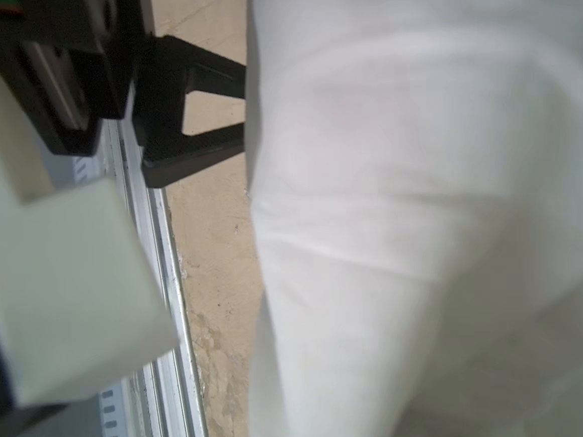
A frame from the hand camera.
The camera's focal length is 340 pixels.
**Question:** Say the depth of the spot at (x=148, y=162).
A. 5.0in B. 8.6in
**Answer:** A. 5.0in

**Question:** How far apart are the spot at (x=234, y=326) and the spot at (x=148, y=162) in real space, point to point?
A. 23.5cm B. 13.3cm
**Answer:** B. 13.3cm

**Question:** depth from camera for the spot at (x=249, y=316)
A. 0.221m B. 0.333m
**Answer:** A. 0.221m

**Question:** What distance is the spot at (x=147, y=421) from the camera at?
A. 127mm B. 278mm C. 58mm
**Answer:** B. 278mm

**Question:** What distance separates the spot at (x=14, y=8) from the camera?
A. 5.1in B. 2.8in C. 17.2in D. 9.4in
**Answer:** B. 2.8in

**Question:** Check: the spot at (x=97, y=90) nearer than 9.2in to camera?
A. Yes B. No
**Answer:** A. Yes

